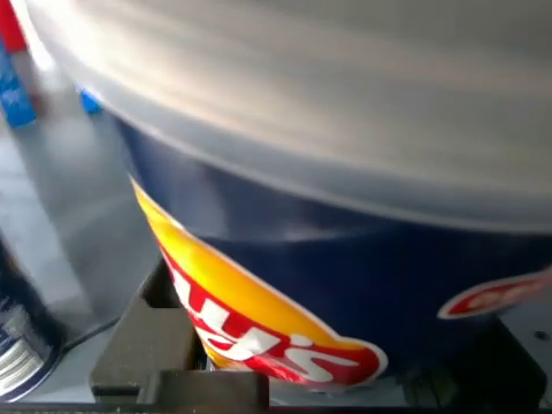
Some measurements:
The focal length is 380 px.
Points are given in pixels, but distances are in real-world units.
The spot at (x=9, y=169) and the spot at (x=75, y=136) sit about 8.3 cm from each other.
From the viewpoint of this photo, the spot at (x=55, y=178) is 39.0 cm away.
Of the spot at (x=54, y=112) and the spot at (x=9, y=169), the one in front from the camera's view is the spot at (x=9, y=169).
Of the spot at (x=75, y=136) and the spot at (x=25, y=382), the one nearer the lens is the spot at (x=25, y=382).
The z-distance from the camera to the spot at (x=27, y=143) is 43.4 cm.
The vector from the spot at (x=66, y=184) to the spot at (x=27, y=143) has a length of 10.4 cm.
